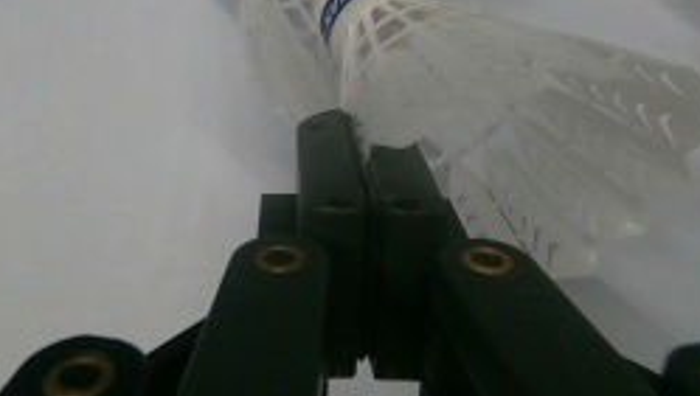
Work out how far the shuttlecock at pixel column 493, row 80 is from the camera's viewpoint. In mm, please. 107 mm
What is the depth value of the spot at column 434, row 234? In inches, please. 3.1 in
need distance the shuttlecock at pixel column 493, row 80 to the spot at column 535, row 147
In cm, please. 1.8 cm
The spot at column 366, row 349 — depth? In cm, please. 8.7 cm
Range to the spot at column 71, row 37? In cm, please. 18.7 cm
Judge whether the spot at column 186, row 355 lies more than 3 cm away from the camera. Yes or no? Yes
